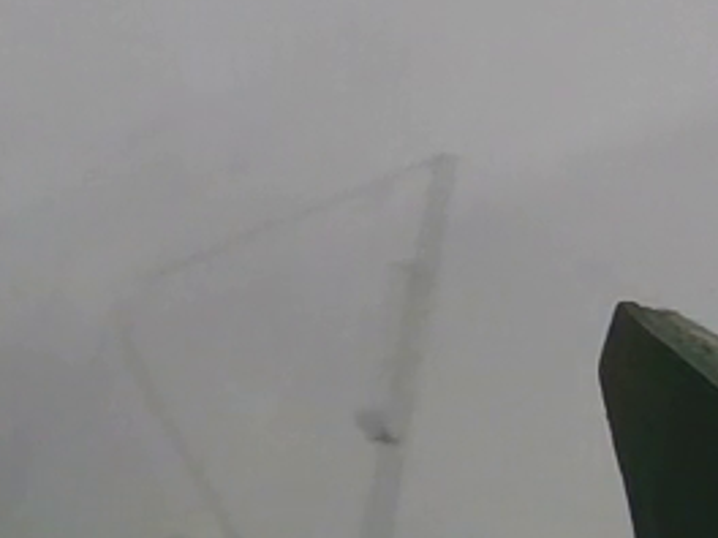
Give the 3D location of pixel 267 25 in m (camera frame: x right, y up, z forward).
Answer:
(-0.039, 0.104, 0.491)

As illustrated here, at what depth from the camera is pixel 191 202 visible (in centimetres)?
53.7

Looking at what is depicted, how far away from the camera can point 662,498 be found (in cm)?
12.9

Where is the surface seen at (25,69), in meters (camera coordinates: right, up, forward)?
(-0.140, 0.084, 0.479)

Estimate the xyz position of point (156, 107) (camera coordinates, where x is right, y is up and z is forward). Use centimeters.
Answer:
(-8.9, 7.1, 50.4)

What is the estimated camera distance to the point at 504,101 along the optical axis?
54.0 centimetres

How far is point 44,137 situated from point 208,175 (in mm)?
75

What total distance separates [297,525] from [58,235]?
9.65 inches

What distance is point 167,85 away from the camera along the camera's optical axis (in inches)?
19.59

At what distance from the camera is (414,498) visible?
691 mm

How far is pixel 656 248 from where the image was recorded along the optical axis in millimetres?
615

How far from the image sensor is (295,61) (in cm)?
50.4

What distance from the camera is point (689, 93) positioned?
55.9cm

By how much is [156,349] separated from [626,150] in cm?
25.1

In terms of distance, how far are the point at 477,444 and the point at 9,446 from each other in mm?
258

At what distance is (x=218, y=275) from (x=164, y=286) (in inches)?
1.05

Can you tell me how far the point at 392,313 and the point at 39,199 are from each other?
19.0 centimetres

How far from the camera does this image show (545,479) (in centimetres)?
70.7
